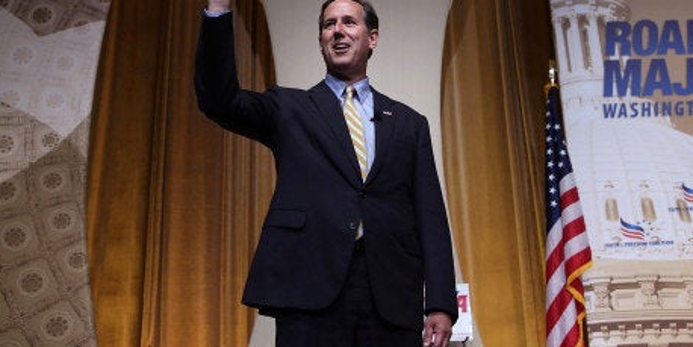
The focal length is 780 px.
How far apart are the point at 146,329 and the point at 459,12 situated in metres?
2.11

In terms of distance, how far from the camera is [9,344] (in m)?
3.37

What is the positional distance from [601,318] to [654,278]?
1.04ft

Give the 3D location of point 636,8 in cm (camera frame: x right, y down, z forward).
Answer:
(148, -84, 390)

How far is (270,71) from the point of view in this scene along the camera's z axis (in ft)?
12.5

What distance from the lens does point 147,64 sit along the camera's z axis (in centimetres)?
382

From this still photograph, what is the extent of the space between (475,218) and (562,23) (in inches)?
43.4

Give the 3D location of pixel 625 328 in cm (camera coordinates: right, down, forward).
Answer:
(126, 70, 346)

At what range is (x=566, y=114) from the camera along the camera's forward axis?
12.4 ft

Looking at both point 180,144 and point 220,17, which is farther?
point 180,144

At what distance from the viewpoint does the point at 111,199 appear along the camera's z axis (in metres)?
3.64

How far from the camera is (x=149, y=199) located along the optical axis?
3.63 meters

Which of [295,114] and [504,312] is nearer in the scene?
[295,114]

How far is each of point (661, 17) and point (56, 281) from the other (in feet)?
10.3

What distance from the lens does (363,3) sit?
6.41 ft

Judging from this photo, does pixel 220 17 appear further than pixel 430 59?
No

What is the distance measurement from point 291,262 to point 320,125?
0.34 metres

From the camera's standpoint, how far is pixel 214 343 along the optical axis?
343 cm

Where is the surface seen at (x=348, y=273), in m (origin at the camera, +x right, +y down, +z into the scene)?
(0.01, 0.20, 1.59)

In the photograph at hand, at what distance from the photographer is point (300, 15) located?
388cm

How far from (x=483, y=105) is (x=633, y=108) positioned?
0.75 meters
